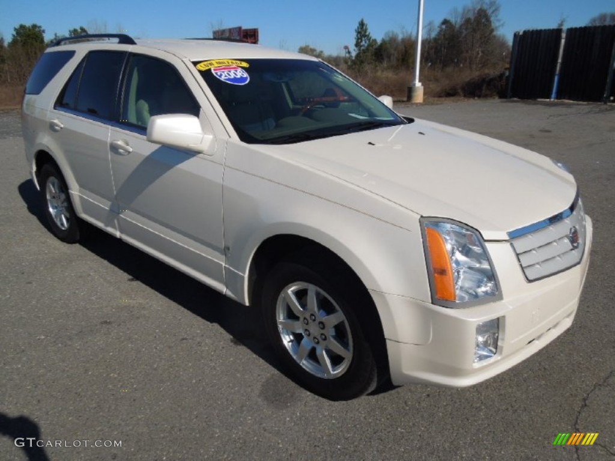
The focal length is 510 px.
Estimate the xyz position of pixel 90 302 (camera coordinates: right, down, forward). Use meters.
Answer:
(-1.61, 0.53, 3.79)

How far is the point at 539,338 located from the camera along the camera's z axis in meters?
2.42

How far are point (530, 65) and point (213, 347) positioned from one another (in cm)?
2096

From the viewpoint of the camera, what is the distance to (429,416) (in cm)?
259

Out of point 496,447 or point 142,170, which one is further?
point 142,170

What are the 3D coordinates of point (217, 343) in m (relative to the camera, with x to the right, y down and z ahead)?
(-0.57, 0.72, 3.26)

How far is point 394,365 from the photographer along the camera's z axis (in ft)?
7.58

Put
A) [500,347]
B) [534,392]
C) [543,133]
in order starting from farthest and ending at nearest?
[543,133]
[534,392]
[500,347]

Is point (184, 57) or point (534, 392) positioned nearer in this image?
point (534, 392)

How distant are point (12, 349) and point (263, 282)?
167cm

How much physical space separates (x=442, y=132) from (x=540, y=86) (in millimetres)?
19052

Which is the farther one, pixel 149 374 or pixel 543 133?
pixel 543 133

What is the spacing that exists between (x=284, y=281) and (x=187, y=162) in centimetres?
99

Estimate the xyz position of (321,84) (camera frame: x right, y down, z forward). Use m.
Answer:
(0.10, -1.11, 3.90)

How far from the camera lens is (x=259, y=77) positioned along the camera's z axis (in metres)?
3.50

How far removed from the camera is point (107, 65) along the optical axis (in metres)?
4.04

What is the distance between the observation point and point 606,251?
14.9ft

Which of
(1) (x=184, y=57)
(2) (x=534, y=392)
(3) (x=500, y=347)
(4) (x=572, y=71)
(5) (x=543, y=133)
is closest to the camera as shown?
(3) (x=500, y=347)

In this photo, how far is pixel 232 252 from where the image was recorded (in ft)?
9.58

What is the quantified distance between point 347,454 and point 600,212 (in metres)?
4.61

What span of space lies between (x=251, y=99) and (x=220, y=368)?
169 cm

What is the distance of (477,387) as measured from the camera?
2.81m

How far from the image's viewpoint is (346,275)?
243cm
